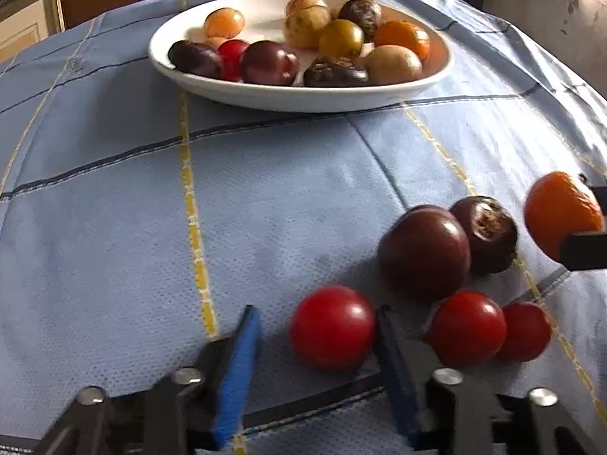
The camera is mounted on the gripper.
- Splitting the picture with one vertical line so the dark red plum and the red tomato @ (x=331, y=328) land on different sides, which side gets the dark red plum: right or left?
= right
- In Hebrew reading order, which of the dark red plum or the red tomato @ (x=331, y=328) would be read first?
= the dark red plum
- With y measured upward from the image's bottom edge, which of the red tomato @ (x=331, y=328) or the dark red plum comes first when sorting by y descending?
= the dark red plum
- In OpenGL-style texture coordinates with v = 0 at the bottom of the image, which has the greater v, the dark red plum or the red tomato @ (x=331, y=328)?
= the dark red plum
